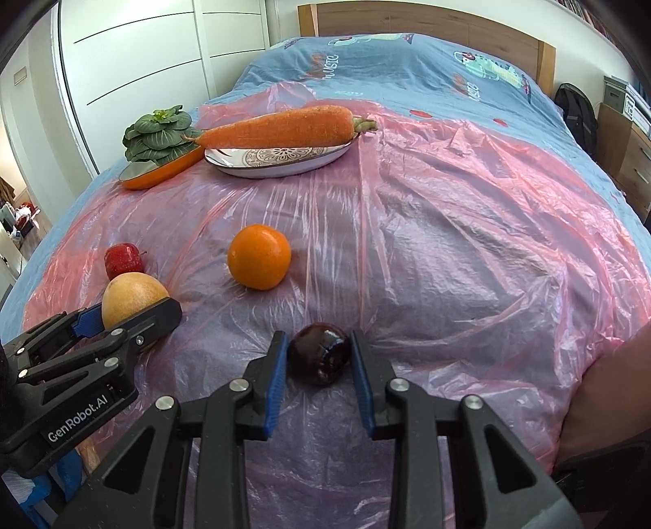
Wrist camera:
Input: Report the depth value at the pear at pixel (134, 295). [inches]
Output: 4 in
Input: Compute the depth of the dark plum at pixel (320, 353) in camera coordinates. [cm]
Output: 10 cm
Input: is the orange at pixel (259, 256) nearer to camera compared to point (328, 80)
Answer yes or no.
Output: yes
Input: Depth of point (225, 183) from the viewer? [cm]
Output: 23 cm
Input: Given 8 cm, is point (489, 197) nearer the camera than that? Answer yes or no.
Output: no
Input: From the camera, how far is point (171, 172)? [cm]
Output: 27 cm
